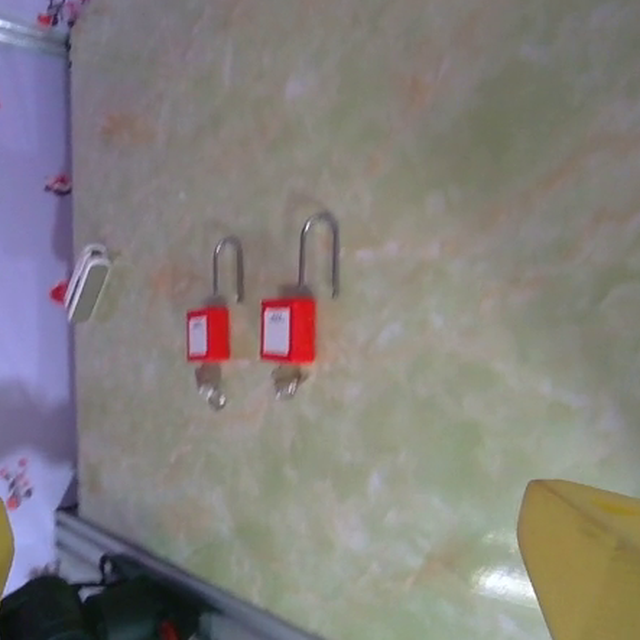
Along the gripper's pointing direction, the padlock at x=288, y=318 lies ahead of the fingertips by two hundred seventy-eight millimetres.
The side of the gripper that the padlock at x=288, y=318 is on is the right.
